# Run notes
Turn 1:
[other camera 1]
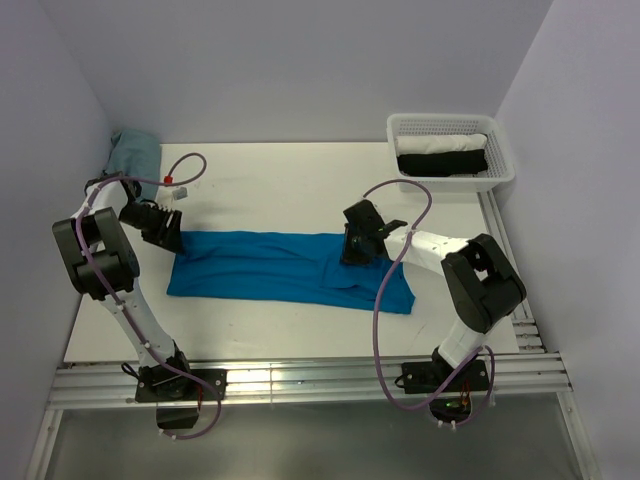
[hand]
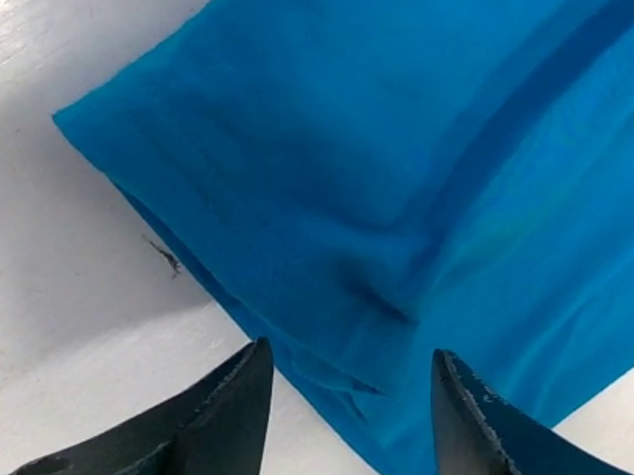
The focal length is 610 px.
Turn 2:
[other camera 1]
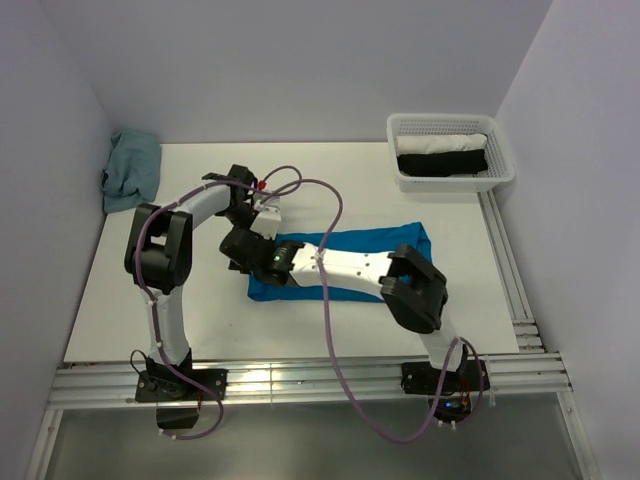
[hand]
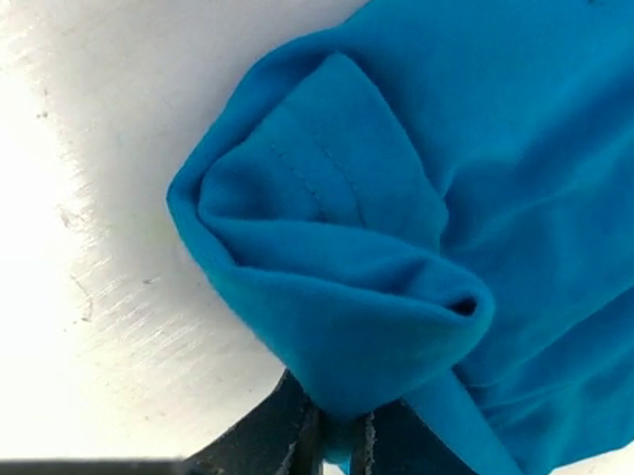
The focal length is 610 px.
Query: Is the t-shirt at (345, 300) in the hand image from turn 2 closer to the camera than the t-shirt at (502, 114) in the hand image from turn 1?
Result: Yep
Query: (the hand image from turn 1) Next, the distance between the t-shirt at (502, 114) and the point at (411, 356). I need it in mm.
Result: 79
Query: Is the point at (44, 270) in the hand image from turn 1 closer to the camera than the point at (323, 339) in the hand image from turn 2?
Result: Nope
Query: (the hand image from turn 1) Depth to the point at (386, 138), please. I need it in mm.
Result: 161
